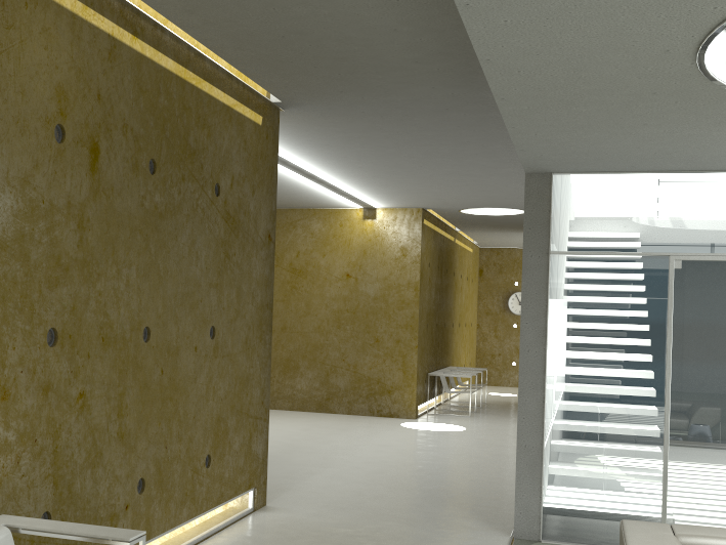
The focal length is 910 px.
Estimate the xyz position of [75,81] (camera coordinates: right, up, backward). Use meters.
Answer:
(-1.45, 0.96, -4.52)

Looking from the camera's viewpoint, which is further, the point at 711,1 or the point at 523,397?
the point at 523,397

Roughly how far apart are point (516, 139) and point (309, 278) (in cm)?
929

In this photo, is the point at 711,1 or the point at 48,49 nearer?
the point at 711,1

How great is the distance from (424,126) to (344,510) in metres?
3.41

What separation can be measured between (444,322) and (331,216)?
11.6ft

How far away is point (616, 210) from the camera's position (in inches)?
264

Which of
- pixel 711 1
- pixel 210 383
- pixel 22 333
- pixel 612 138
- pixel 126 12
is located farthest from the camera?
pixel 210 383

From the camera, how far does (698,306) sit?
6.49m

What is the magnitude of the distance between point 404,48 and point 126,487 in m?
3.18

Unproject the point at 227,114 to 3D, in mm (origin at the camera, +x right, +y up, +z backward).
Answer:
(-969, 1132, -6487)

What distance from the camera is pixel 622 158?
6.15 metres

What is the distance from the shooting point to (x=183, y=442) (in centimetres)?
585

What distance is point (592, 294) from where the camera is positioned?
6703mm

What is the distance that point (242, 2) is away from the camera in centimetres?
500

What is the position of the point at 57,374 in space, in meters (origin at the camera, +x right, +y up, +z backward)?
(-1.51, -0.50, -4.39)

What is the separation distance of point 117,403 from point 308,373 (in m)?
9.67

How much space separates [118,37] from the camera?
4.93 m

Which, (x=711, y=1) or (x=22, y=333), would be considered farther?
(x=22, y=333)

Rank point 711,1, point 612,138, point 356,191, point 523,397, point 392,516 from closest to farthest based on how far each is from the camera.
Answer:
point 711,1, point 612,138, point 523,397, point 392,516, point 356,191

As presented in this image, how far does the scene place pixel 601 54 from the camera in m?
3.79

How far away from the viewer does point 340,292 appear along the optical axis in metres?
14.5

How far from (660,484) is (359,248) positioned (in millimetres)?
8472
